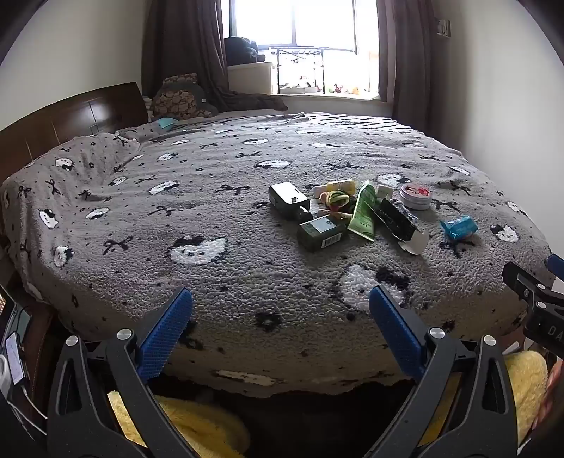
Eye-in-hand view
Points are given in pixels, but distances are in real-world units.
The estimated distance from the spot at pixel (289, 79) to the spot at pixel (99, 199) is 1934 mm.
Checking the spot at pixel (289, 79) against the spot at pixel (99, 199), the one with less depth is the spot at pixel (99, 199).
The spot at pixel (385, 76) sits 1397 mm from the camera.
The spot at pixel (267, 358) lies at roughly 225 mm from the camera.
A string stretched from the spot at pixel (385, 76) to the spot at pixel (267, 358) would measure 2085 mm.
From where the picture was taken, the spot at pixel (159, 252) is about 311 mm away.
